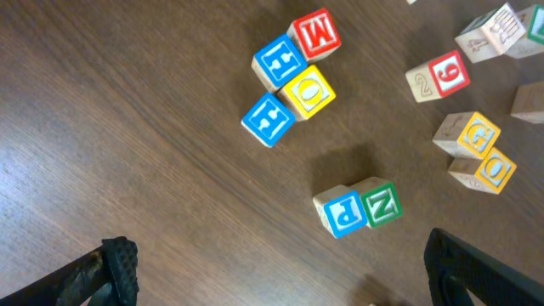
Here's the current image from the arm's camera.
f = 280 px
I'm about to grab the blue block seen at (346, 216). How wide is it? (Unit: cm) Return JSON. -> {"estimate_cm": 2.9}
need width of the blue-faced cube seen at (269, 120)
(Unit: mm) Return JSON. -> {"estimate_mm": 30}
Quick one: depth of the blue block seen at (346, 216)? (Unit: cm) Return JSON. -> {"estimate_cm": 21.7}
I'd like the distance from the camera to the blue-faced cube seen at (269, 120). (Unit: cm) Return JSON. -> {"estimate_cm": 20.5}
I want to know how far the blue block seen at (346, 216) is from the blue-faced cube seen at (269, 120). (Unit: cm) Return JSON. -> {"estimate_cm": 9.6}
